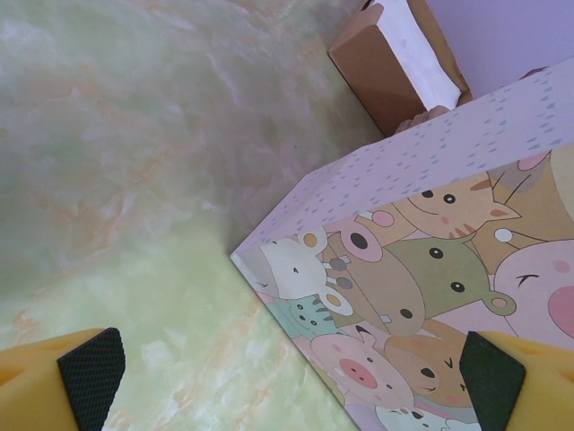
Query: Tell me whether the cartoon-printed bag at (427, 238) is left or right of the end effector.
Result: right
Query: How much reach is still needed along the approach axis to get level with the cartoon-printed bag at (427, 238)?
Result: 5.1 cm
